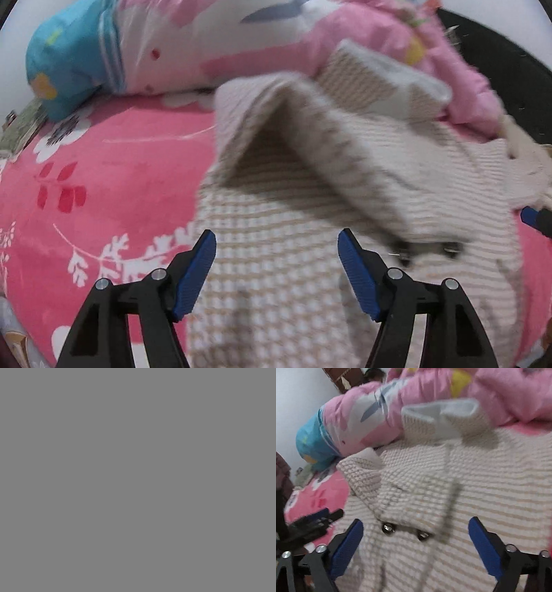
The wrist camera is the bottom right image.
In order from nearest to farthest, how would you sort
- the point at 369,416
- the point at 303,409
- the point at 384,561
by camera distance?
the point at 384,561, the point at 369,416, the point at 303,409

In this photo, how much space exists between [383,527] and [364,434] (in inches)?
13.73

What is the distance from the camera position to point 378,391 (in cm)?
40.4

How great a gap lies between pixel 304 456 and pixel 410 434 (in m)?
0.719

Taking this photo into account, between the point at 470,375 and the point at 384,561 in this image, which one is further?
the point at 470,375

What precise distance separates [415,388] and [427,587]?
1.480 feet

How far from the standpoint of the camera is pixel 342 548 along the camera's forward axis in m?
0.072

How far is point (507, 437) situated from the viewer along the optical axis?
0.250 meters

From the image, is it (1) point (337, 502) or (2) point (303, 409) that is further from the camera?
(2) point (303, 409)

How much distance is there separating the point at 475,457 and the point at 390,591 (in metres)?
0.294

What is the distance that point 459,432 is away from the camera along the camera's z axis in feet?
1.035

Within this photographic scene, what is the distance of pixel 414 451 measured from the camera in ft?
1.292

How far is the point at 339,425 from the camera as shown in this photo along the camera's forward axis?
0.465 metres

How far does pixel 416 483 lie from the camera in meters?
0.257

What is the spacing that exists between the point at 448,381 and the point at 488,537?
0.370m

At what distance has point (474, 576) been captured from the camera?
0.447ft

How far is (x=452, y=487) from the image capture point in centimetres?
23.4

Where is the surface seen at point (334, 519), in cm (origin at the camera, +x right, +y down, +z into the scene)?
(-14.3, 7.1, 21.7)

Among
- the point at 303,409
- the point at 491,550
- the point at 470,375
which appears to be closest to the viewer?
the point at 491,550

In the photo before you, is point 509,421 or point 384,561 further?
point 509,421

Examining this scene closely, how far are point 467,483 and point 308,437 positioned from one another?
78.9 cm

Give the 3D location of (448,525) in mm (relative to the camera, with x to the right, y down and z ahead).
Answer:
(52, 69, 200)

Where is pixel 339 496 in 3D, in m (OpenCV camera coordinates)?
(-0.256, 0.058, 0.437)
